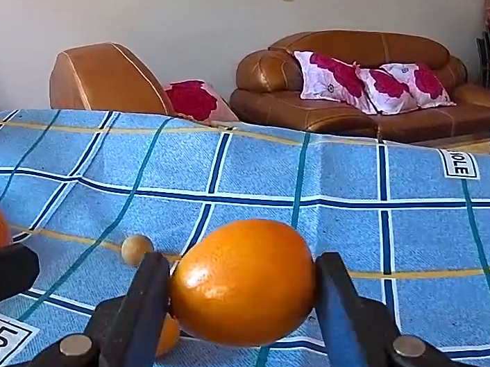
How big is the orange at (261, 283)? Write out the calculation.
Real size ~ 3.7 cm
Edges: (171, 283), (314, 283)
Apparent size = 314 - 171 = 143 px
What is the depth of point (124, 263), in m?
0.314
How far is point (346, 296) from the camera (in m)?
0.094
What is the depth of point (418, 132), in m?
2.356
